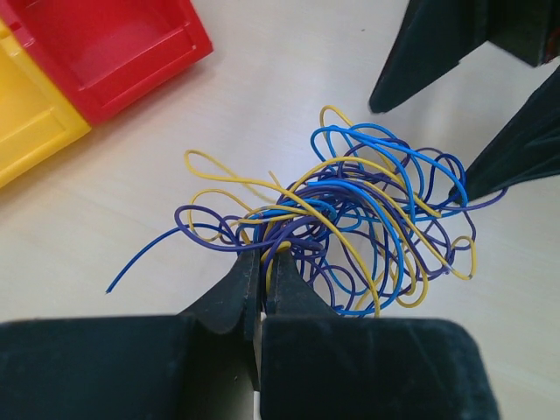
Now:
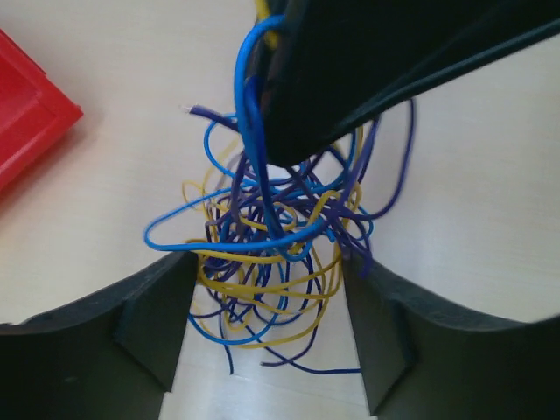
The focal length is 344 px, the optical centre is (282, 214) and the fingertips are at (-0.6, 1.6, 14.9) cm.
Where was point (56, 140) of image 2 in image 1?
[185, 68]
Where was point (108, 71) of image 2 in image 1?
[233, 17]
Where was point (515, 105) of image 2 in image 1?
out of view
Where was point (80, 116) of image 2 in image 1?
[211, 52]
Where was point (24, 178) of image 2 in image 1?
[149, 96]
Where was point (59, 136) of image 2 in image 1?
[190, 64]
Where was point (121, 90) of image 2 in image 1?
[242, 36]
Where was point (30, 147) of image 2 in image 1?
[167, 68]
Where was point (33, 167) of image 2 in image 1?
[159, 88]
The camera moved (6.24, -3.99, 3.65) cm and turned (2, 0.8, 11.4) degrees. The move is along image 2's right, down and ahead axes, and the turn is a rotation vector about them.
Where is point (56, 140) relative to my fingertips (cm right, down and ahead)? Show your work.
Match in image 1: (185, 68)
Lens distortion: small
With the camera's turn undone = (185, 68) rotated by (-2, -0.8, -11.4) degrees = (156, 103)
Disparity in x = 156 − 56 = 100 px
Pixels from centre = 156 − 282 = -126 px
Depth = (focal length × move right − pixels from centre × move ahead) / disparity = (344 × 6.24 − (-126) × 3.65) / 100 = (2146.56 − (-459.9)) / 100 = 2606.46 / 100 = 26.1 cm
Right of the camera ≈ -17.4 cm
Down from the camera ≈ -5.7 cm
Offset = (right, down, depth) − fingertips = (-17.4, -5.7, 26.1) − (-0.6, 1.6, 14.9) = (-16.8, -7.3, 11.2) cm
If I closed now, would that point be between the fingertips? no
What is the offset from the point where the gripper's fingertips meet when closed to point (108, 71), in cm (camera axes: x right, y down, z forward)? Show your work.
Match in image 1: (233, 17)
Lens distortion: small
With the camera's turn undone = (233, 17) rotated by (-2, -0.8, -11.4) degrees = (193, 46)
Disparity in x = 193 − 108 = 85 px
Pixels from centre = 193 − 282 = -89 px
Depth = (focal length × move right − pixels from centre × move ahead) / disparity = (344 × 6.24 − (-89) × 3.65) / 85 = (2146.56 − (-324.85)) / 85 = 2471.41 / 85 = 29.1 cm
Right of the camera ≈ -14.9 cm
Down from the camera ≈ -12.4 cm
Offset = (right, down, depth) − fingertips = (-14.9, -12.4, 29.1) − (-0.6, 1.6, 14.9) = (-14.3, -14.0, 14.2) cm
If I closed now, would that point be between the fingertips? no
